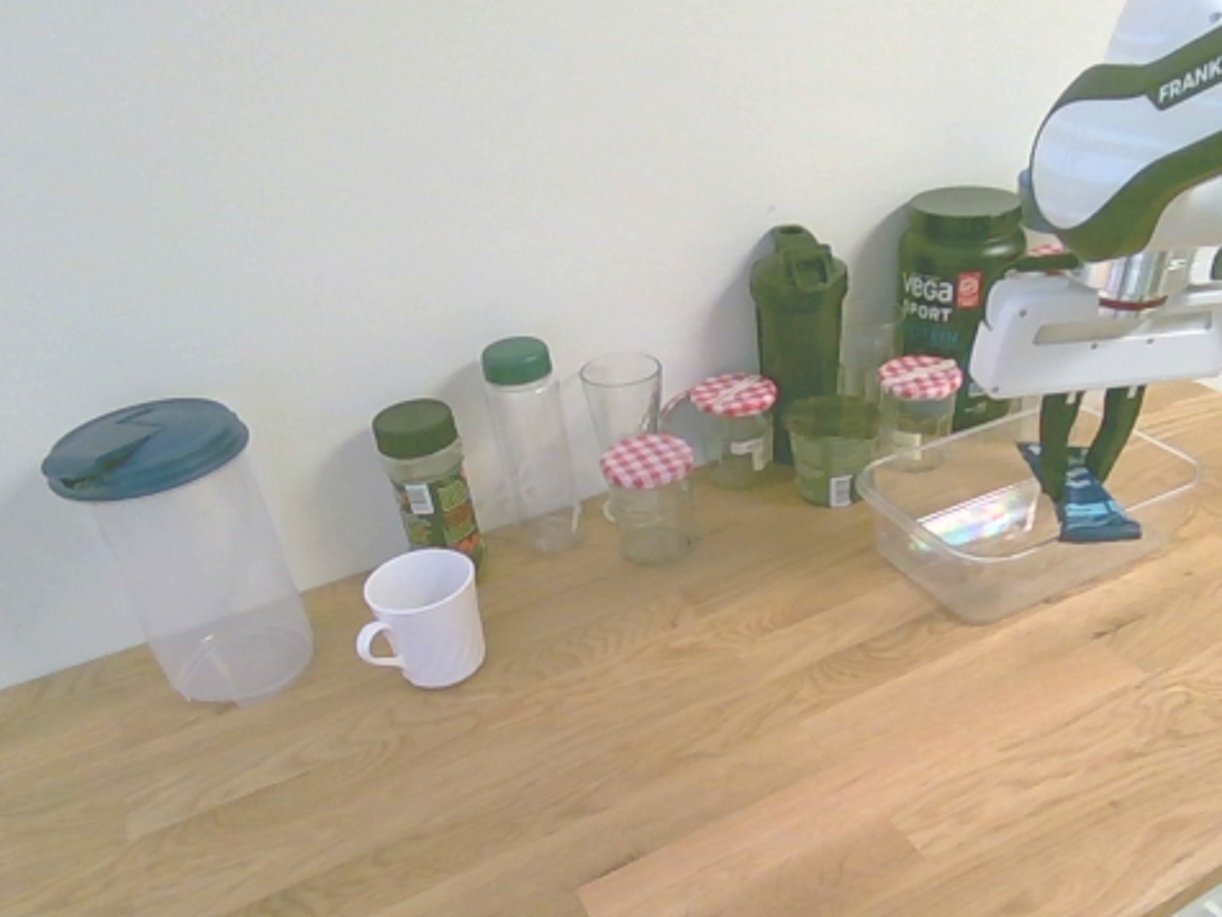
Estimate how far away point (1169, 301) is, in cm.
70.1
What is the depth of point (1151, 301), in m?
0.687
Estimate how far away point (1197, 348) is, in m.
0.731
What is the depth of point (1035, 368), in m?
0.710
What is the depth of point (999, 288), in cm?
68.4
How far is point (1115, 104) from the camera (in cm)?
50.9
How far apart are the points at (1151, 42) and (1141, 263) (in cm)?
12.6
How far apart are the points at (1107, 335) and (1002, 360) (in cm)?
8.0
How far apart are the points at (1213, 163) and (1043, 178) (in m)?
0.103
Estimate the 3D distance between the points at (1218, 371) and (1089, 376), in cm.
10.6
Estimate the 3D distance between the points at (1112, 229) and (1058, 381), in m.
0.193
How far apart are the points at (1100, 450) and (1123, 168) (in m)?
0.300
